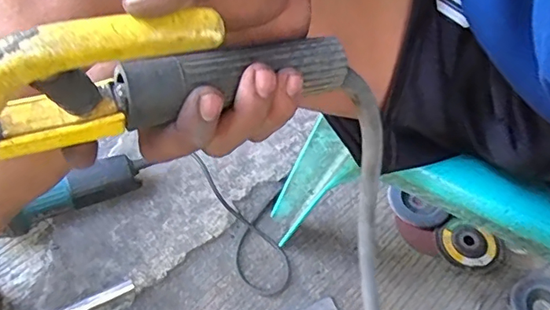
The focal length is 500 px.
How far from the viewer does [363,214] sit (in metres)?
0.395

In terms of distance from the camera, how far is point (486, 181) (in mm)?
485

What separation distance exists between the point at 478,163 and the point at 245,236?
341mm

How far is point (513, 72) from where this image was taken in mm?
333

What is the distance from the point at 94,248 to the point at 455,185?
467 mm

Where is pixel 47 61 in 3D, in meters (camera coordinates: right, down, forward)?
(-0.081, -0.033, 0.168)

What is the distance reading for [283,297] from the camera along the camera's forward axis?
0.682 meters

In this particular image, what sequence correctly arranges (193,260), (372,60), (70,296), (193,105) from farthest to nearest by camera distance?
(193,260) > (70,296) > (372,60) > (193,105)

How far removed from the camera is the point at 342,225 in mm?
756

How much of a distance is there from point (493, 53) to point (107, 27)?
0.258 metres

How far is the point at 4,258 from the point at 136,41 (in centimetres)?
59.9

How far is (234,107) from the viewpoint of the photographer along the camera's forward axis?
0.244m

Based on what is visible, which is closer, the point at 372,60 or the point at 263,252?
the point at 372,60

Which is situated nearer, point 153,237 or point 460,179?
point 460,179

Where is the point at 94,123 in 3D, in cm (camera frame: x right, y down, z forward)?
(-8.6, -1.5, 22.7)

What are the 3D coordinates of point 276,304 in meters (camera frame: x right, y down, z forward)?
(0.000, 0.203, 0.676)

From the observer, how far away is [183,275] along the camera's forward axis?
0.672 metres

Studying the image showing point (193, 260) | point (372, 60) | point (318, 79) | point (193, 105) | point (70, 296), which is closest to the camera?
point (193, 105)

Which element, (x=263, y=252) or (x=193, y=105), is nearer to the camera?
(x=193, y=105)

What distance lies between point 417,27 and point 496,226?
21.9cm

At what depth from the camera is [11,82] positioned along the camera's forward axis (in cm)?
17.0

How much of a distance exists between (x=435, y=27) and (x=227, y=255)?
0.432 metres

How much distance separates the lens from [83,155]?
0.780 feet
